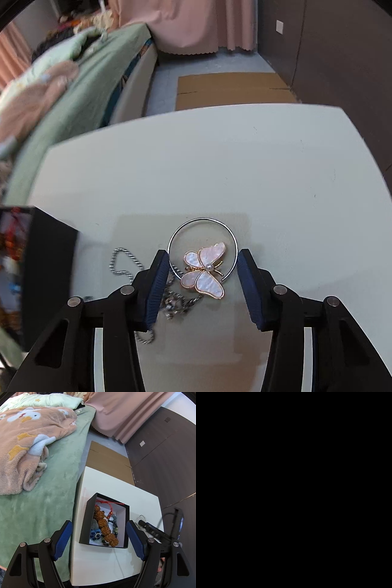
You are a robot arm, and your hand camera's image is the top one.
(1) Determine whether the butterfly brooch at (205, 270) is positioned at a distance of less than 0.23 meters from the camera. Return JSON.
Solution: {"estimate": true}
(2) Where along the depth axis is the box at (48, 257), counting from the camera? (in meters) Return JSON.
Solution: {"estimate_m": 0.113}
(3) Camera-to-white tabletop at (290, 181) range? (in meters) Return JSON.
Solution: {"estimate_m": 0.139}
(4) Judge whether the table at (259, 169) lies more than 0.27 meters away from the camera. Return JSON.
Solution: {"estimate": false}
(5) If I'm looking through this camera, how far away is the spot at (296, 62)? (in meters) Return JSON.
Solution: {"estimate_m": 0.666}
